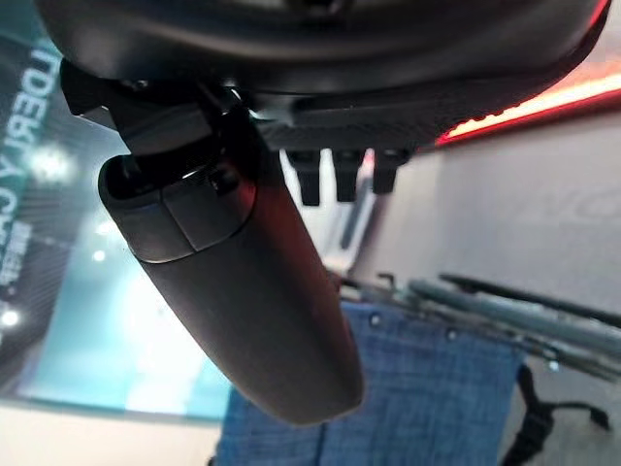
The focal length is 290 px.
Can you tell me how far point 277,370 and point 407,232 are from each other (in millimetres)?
1166

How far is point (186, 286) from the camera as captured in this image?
0.253 feet

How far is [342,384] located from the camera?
0.107 metres

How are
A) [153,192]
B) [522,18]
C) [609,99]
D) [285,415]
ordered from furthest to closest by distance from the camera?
[609,99] > [285,415] > [153,192] > [522,18]

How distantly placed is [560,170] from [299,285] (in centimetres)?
85.2

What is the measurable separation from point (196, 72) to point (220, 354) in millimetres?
76

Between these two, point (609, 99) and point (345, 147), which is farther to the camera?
point (609, 99)

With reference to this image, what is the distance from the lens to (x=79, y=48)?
0.055 metres

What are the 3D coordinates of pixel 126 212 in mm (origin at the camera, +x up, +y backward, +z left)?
(7, -69, 43)

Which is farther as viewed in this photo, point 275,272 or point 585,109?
point 585,109

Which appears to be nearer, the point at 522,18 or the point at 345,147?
the point at 522,18

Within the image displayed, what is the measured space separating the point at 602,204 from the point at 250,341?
79.0 cm

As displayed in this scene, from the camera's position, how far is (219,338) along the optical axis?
0.086m

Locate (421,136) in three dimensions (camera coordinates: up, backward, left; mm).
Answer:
(25, -71, -27)

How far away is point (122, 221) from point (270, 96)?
0.150 feet

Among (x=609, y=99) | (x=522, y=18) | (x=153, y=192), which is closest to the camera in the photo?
(x=522, y=18)

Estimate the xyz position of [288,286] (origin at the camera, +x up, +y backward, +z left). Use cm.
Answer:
(-1.3, -8.5, 0.6)

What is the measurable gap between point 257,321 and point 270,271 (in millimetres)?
17

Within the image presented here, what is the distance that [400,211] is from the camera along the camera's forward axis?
1261mm

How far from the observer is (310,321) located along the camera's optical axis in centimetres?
9.4

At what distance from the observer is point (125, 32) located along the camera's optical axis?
5.1 centimetres

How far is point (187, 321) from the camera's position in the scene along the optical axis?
0.282 ft

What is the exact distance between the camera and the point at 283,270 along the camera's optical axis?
0.082 meters
